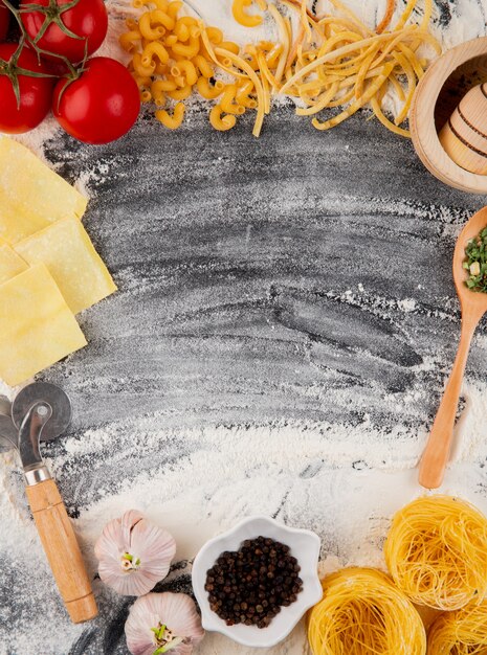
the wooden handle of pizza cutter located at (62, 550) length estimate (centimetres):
10.2
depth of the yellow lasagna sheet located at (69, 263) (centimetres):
74.2
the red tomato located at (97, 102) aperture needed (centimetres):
5.8
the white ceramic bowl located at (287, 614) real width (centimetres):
8.2
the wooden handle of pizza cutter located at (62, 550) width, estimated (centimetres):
2.3
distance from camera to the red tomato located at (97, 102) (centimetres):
69.7
